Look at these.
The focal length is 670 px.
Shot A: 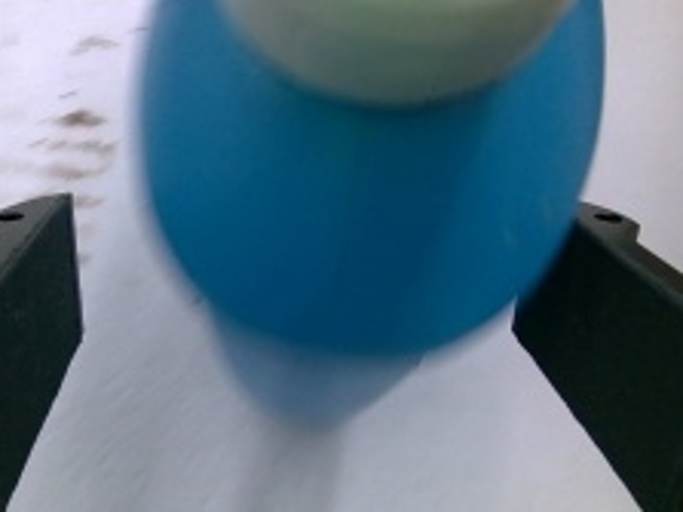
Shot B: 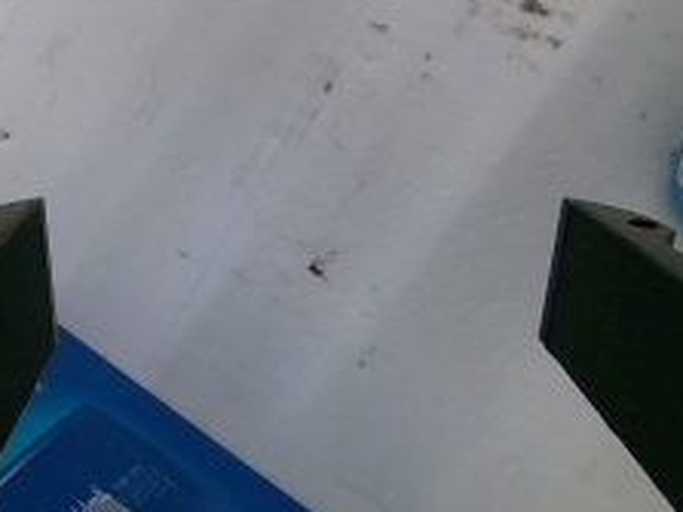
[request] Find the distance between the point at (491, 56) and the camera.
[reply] approx. 27.4 centimetres
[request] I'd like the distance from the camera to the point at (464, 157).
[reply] approx. 27.6 centimetres
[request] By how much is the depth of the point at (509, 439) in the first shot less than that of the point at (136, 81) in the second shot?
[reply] 5.5 centimetres
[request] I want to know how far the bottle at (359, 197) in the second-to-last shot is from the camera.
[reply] approx. 10.3 centimetres
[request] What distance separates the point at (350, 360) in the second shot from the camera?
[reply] approx. 27.9 centimetres
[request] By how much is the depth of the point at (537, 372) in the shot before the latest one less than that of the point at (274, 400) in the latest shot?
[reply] 4.9 centimetres
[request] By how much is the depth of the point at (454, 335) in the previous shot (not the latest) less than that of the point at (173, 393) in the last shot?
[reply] 16.8 centimetres
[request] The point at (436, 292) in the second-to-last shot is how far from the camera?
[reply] approx. 11.1 centimetres
